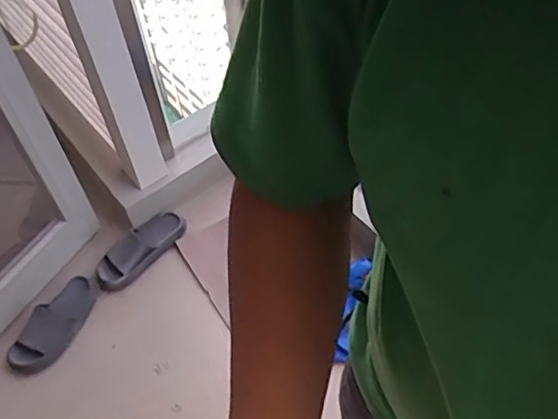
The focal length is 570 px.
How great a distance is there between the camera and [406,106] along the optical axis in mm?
225

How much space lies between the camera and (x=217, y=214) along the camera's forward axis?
161.2 cm

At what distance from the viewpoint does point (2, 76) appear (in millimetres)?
1236

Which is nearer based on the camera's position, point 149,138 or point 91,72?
point 91,72

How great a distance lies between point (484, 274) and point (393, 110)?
0.078 meters

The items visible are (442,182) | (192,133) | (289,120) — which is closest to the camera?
(442,182)

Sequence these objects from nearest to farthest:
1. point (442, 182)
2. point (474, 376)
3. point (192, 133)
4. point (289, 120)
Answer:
1. point (442, 182)
2. point (474, 376)
3. point (289, 120)
4. point (192, 133)

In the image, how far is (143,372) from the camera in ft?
4.593

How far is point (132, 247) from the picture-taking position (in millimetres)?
1550

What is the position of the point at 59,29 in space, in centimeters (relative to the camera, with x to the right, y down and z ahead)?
(-52.0, -42.5, 136.2)

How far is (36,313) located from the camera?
1.473 meters

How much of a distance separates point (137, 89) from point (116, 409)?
0.779 metres

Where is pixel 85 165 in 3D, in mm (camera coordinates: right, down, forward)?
(-513, -115, 1523)

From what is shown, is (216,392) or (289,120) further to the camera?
(216,392)

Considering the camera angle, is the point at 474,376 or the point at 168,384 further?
the point at 168,384

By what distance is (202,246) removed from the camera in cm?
157.8

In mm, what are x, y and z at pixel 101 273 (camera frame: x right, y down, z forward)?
(-461, 166, 1493)

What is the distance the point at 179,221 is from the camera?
158.4 centimetres

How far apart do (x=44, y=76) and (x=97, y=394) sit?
2.585 feet

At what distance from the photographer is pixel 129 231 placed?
163.3 centimetres

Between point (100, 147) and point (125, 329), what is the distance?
521 mm

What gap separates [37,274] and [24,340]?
0.168 m

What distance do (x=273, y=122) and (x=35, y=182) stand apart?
1.550 metres
